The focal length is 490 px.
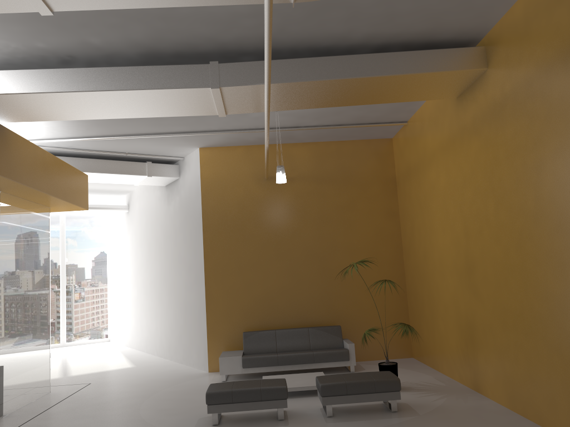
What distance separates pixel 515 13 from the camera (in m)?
5.30

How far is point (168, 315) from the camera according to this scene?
11.6 metres

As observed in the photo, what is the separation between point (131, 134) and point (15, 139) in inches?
92.8

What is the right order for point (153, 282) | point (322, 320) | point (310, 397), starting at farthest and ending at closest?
point (153, 282) → point (322, 320) → point (310, 397)

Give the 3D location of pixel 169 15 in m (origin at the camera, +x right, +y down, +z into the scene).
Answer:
(-1.19, -2.05, 5.10)

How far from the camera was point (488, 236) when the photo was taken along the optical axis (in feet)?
20.4

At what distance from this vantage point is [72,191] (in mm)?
8866

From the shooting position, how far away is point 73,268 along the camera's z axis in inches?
632

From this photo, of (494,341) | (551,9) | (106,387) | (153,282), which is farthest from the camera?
(153,282)

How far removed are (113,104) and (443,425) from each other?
215 inches

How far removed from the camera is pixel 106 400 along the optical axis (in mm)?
7792

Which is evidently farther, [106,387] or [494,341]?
[106,387]

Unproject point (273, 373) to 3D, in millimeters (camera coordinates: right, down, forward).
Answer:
(-220, 2948, 9061)

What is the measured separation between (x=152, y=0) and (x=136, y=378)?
293 inches

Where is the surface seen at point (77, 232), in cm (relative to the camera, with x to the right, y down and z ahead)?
(-684, 63, 1628)

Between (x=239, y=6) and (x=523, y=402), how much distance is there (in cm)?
533

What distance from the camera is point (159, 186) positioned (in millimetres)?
12279

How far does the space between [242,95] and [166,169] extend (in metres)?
5.26

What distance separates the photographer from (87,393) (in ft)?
27.4

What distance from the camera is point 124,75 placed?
579 centimetres

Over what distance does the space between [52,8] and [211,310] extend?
6706mm

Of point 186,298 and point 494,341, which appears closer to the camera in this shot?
point 494,341
